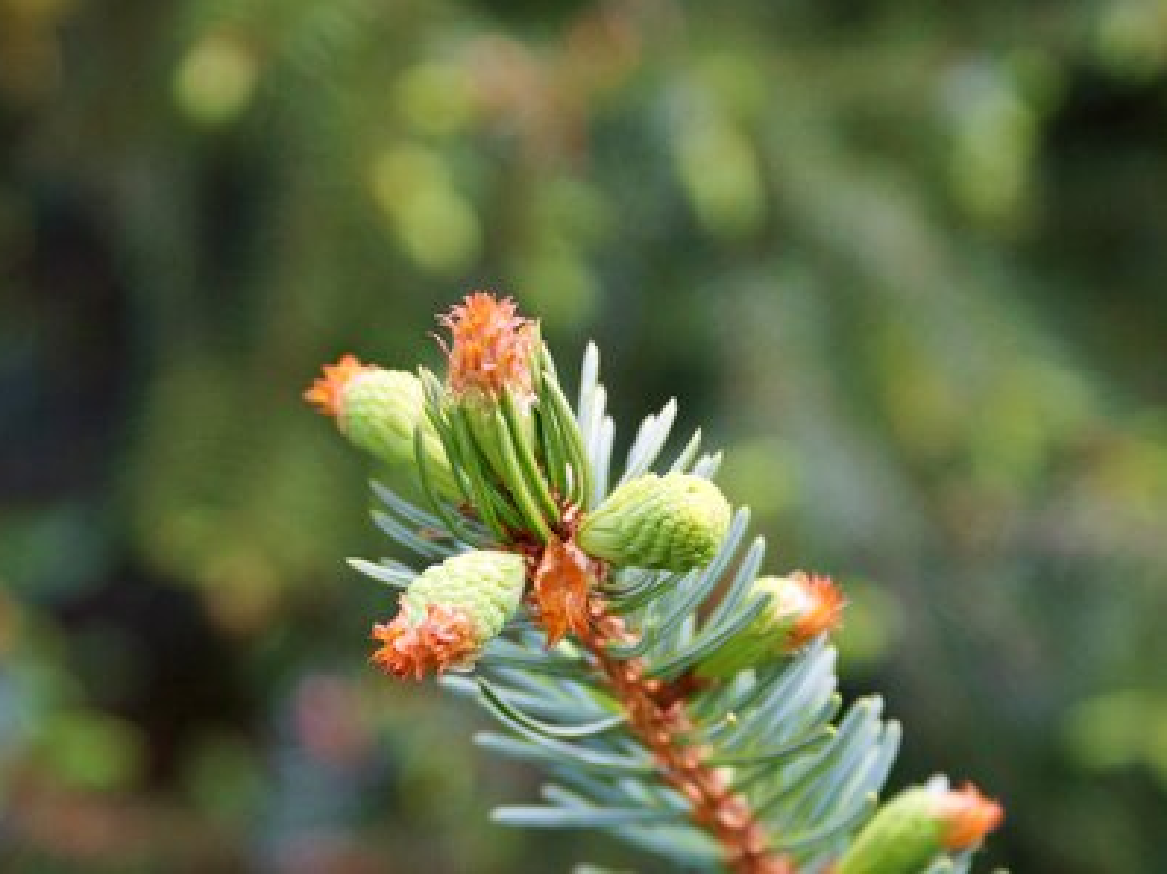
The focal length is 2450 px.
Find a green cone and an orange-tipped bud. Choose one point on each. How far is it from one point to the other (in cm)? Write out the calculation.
Green cone: at (658, 523), depth ~ 25.0 cm
Orange-tipped bud: at (450, 614), depth ~ 24.8 cm
Gap in the image plane ~ 2.3 cm
Depth gap = 25.0 - 24.8 = 0.2 cm
Straight-line distance = sqrt(gap in the image plane**2 + depth gap**2) = sqrt(2.3**2 + 0.2**2) = 2.3 cm
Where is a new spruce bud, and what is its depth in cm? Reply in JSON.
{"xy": [497, 415], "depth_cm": 25.8}
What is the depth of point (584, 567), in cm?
26.7
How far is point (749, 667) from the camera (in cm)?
28.6
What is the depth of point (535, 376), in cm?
26.0
